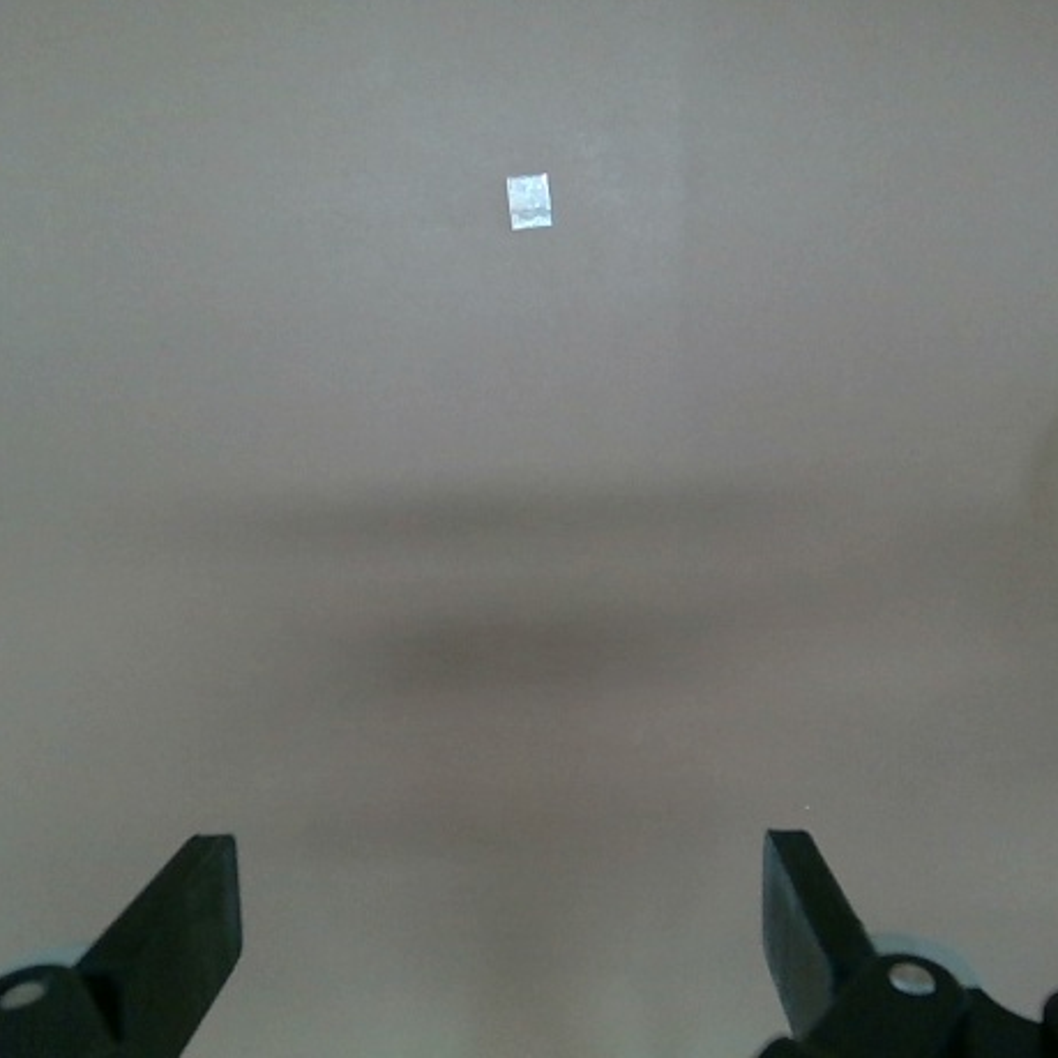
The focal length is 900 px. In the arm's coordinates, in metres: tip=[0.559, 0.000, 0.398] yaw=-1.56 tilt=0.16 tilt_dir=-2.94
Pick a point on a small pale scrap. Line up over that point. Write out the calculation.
Small pale scrap: pixel (529, 192)
Going straight down, the gripper lands at: (522, 460)
Gap right in the image ≈ 0.008 m
Gap up in the image ≈ 0.158 m
Image right, in the arm's axes = (cos(yaw), sin(yaw)) = (cos(-1.56), sin(-1.56)) = (0.011, -1.000)
Image up, in the arm's axes = (-sin(yaw), cos(yaw)) = (1.000, 0.011)
Move = gap right * image right + gap up * image up = 0.008 * (0.011, -1.000) + 0.158 * (1.000, 0.011) = (0.158, -0.006) m
Target = tip + move = (0.559, 0.000) + (0.158, -0.006) = (0.717, -0.006) m
Length of the move = sqrt(0.158^2 + (-0.006)^2) = 0.158 m
Already lined up (within 0.02 m)? 0.158 >= 0.02, so no
